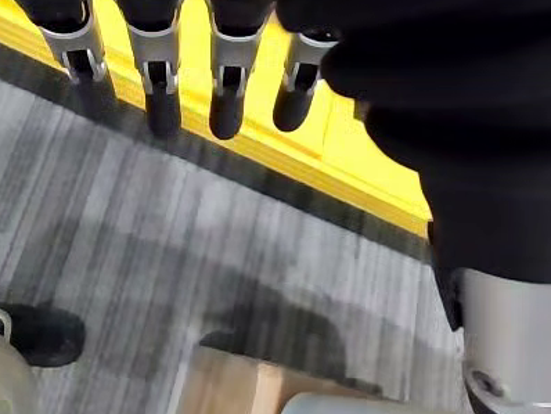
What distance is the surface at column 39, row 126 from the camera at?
about 53.3 cm
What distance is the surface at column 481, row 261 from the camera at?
about 7.1 cm
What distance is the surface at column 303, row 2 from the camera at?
about 5.9 cm
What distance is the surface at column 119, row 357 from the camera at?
about 53.2 cm
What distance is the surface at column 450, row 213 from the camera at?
about 6.7 cm
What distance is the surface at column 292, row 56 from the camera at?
about 13.6 cm
